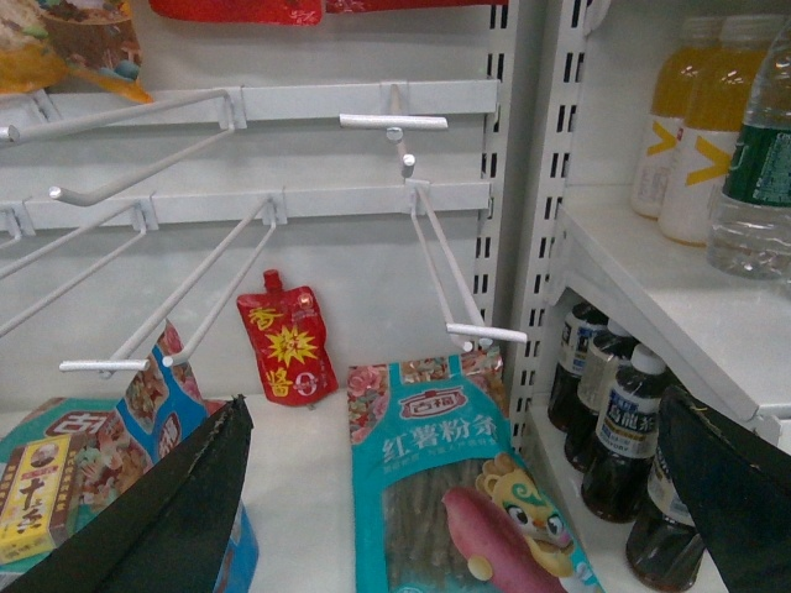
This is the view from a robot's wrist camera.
(1) The green wrap label stays put; to reach it, must the red pouch move farther from the camera or closer to it?
Solution: closer
(2) If the robot picked up the green wrap label and carried it over to the red pouch, would it move up or down in the image?
Solution: down
(3) Is the red pouch wider than 5 centimeters in width?
Solution: yes
